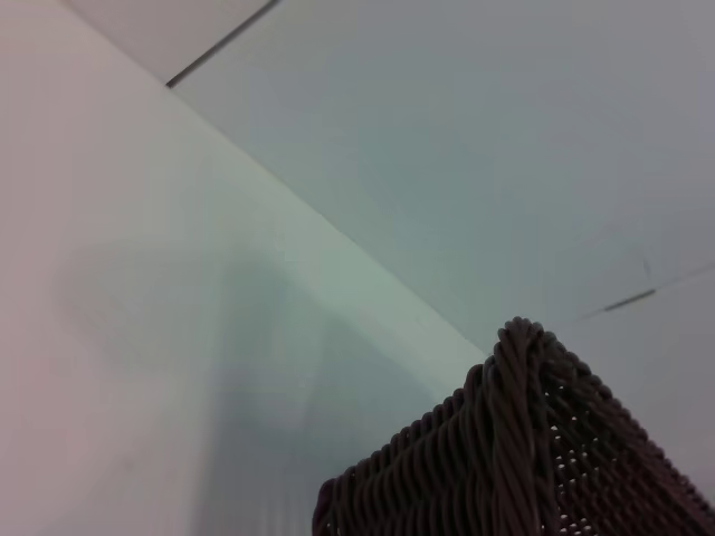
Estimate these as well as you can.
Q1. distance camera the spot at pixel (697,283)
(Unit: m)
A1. 0.642 m

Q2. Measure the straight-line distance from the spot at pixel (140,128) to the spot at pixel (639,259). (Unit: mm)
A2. 439 mm

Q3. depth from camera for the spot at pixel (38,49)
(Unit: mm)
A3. 326 mm

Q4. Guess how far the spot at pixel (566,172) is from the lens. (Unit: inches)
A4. 19.9 in

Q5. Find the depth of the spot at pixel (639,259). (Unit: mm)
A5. 600 mm

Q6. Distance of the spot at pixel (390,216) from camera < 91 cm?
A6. yes

